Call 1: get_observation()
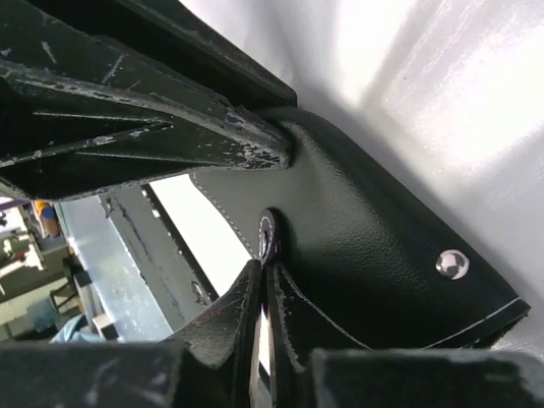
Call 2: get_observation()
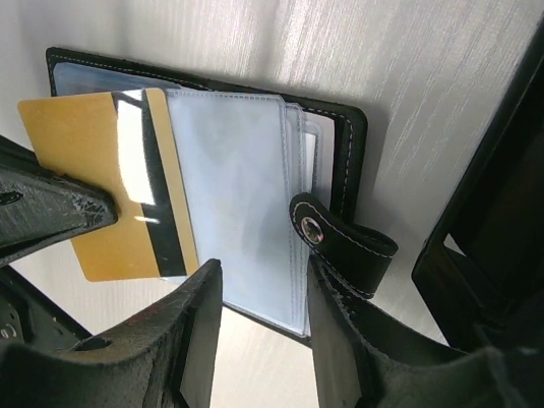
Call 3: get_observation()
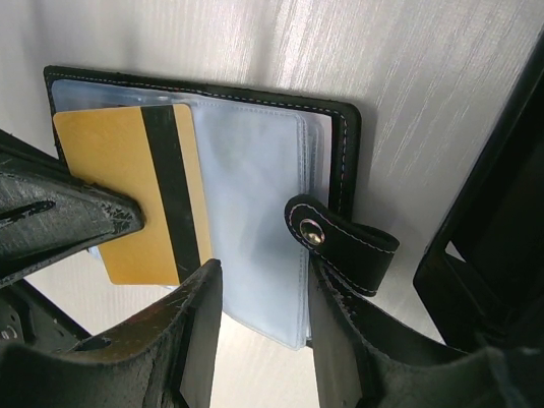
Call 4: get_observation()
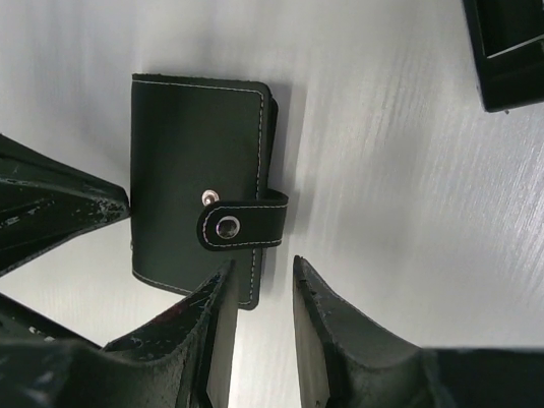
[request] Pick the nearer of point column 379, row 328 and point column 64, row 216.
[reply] point column 379, row 328
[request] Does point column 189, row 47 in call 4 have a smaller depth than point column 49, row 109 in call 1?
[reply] no
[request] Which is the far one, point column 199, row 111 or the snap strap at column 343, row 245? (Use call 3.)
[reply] point column 199, row 111
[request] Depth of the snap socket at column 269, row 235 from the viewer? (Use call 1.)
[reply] about 13.7 cm
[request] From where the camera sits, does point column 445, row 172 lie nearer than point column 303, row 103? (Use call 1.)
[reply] yes
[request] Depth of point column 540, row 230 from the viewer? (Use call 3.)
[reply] about 7.3 cm
